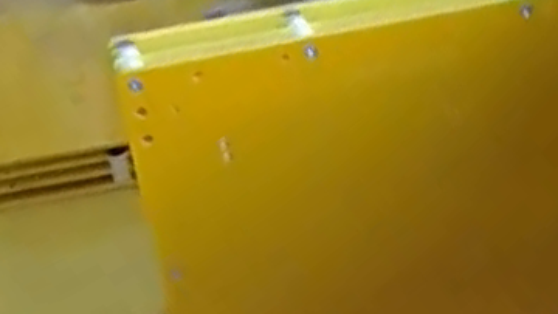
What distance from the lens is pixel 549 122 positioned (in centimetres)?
43.0

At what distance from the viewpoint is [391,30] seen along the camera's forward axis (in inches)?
15.67

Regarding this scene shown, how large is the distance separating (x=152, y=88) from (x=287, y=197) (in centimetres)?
8.4

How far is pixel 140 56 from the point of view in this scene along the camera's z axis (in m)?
0.402

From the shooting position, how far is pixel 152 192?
423mm

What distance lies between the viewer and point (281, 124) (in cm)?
41.0

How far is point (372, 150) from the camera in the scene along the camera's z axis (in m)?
0.426

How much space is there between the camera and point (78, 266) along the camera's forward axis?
0.669 meters

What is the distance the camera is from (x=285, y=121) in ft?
1.343

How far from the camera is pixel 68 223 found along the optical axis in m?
0.673

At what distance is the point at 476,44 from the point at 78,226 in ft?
1.164

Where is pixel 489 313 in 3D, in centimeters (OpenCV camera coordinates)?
(10.3, 7.7, 47.3)

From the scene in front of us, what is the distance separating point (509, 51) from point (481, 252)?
0.326 ft

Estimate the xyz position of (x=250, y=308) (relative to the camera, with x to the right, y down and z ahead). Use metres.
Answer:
(-0.013, 0.071, 0.465)

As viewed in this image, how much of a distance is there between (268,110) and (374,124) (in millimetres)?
47

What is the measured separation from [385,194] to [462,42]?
0.078 metres

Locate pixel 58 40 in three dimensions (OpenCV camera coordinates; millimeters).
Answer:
(-208, -111, 967)

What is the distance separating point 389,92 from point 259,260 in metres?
0.101

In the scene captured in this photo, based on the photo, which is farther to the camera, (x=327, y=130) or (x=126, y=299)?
(x=126, y=299)
